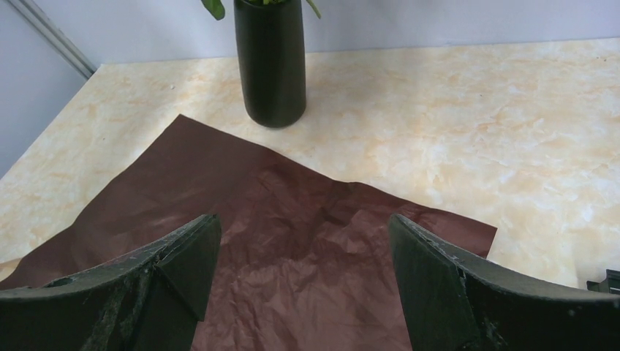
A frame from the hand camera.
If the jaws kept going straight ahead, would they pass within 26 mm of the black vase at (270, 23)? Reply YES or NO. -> NO
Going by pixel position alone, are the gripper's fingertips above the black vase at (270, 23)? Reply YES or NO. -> NO
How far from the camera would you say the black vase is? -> 386 mm
